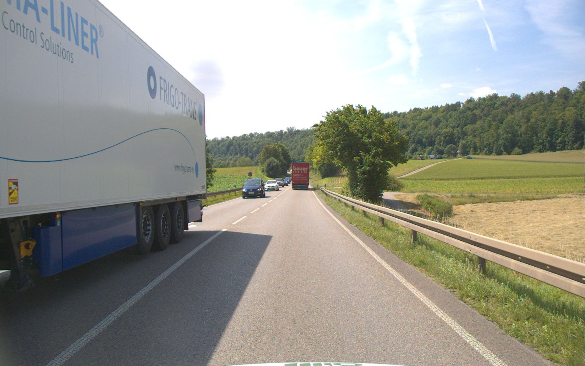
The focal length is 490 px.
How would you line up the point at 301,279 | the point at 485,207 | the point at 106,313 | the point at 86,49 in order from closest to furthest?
the point at 106,313 → the point at 86,49 → the point at 301,279 → the point at 485,207

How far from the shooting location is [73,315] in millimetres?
5584

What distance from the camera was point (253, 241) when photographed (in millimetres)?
12283

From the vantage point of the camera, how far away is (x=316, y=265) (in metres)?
8.85

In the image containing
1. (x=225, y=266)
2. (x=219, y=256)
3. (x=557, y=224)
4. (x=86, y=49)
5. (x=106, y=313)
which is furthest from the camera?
(x=557, y=224)

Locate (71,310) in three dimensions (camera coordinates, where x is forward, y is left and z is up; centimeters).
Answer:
(582, 267, -147)

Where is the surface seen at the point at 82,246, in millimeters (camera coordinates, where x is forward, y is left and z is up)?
(6803, 2970, -874)

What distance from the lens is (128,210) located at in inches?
336

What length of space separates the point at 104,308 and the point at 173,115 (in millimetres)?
6298

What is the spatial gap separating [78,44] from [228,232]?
27.6 feet

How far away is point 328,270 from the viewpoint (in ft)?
28.0

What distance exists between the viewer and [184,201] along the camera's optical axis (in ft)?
42.0

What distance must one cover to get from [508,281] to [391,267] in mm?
2302

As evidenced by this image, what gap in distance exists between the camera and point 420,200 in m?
65.2

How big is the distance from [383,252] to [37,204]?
714 cm

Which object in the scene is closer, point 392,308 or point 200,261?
point 392,308

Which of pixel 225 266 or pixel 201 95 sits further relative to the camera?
pixel 201 95

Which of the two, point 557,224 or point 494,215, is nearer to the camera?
point 557,224

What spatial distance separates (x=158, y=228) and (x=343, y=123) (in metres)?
36.4

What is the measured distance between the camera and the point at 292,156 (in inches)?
2828

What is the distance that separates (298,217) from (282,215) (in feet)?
4.91

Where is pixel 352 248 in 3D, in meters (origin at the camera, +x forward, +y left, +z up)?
(11.21, -1.25, -1.49)

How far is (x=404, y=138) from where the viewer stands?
4638cm
